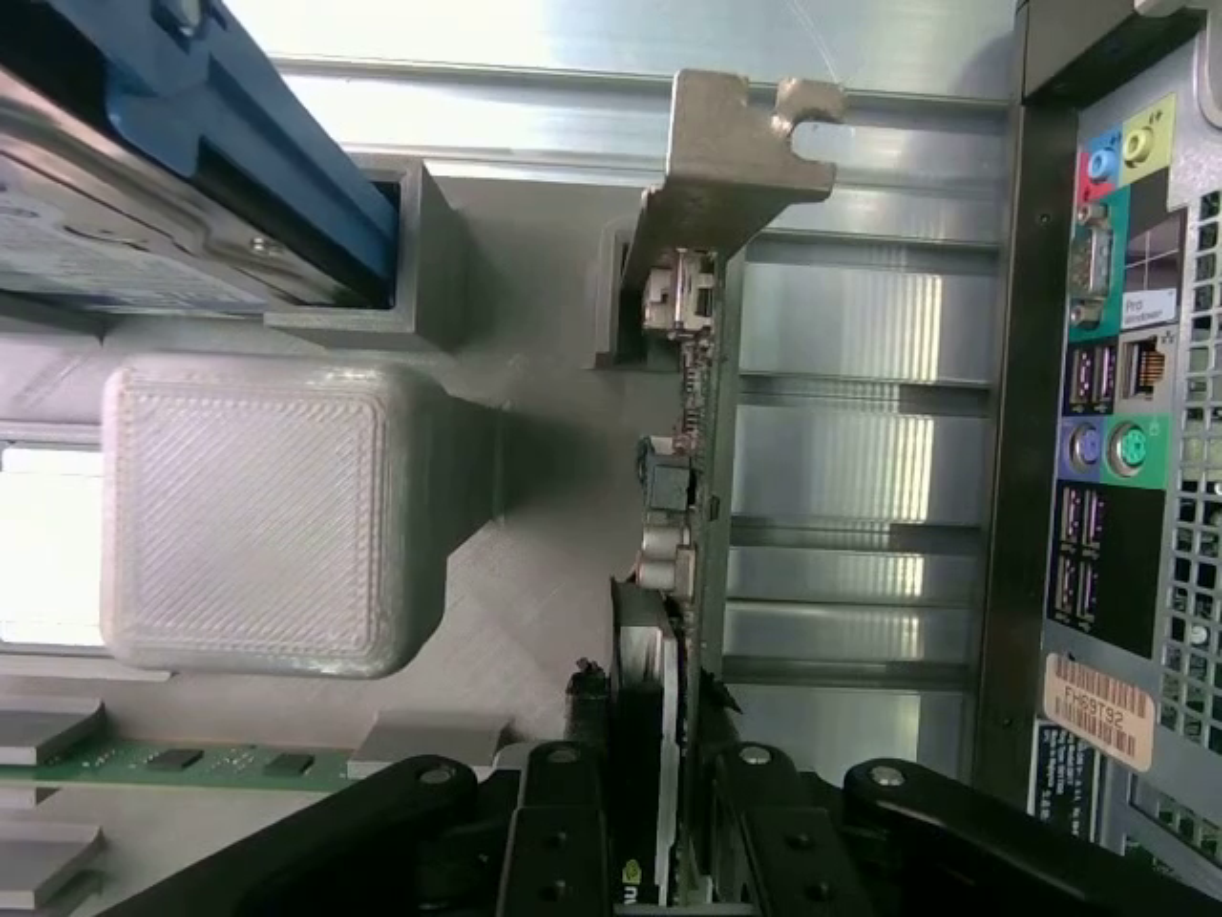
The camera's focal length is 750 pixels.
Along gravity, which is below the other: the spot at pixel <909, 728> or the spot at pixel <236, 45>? the spot at pixel <909, 728>
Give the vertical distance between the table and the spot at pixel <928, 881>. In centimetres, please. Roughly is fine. 12 cm
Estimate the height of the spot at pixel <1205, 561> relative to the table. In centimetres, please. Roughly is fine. 7 cm
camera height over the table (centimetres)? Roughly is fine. 21 cm
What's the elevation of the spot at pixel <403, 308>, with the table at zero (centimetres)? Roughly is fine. 4 cm
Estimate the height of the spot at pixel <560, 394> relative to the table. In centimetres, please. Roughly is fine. 0 cm
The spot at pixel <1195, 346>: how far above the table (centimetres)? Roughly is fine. 6 cm
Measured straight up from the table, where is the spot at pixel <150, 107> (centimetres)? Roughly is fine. 12 cm
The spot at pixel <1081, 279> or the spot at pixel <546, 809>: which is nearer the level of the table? the spot at pixel <1081, 279>
